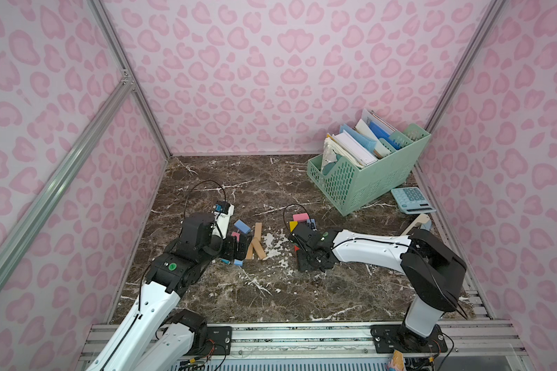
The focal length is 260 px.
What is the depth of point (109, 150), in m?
0.88
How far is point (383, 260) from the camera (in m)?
0.53
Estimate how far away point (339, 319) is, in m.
0.79
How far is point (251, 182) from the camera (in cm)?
113.6
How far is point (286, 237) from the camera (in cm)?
96.6
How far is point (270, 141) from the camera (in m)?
1.23
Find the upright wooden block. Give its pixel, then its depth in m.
(258, 225), 0.986 m
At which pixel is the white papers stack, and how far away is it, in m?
(337, 144), 0.897 m
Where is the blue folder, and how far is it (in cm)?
(379, 132), 99.5 cm
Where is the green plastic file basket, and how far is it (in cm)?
(350, 188), 89.6 cm
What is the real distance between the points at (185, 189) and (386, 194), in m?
0.85
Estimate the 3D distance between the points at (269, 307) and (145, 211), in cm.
65.0
